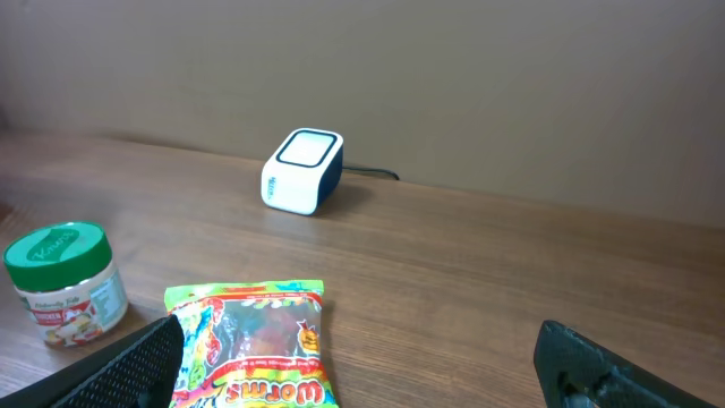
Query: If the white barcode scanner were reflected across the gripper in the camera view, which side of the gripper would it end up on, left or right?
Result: right
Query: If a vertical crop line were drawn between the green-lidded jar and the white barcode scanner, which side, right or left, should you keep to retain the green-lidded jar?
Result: left
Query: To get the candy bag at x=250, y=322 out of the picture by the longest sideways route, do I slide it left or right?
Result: right
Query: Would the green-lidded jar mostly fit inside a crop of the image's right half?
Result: no
